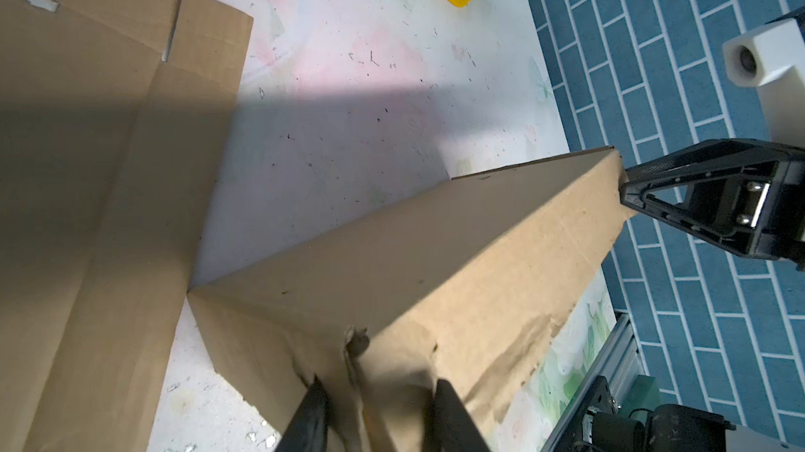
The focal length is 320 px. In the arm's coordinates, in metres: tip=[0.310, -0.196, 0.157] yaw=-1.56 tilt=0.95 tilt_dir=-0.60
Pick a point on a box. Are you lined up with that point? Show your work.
Box: pixel (76, 131)
Spot straight below the gripper: (374, 396)
Gap right in the picture ≈ -0.091 m
Gap up in the picture ≈ 0.111 m
Picture right, in the arm's axes = (cos(yaw), sin(yaw)) = (cos(-1.56), sin(-1.56)) = (0.011, -1.000)
Picture up, in the arm's axes = (-sin(yaw), cos(yaw)) = (1.000, 0.011)
Move = gap right × picture right + gap up × picture up = -0.091 × (0.011, -1.000) + 0.111 × (1.000, 0.011) = (0.110, 0.092) m
Target = tip + move = (0.310, -0.196) + (0.110, 0.092) = (0.420, -0.104) m
Distance to move = √(0.110² + 0.092²) = 0.143 m
Lined up (within 0.02 m)? 0.143 ≥ 0.02, so no
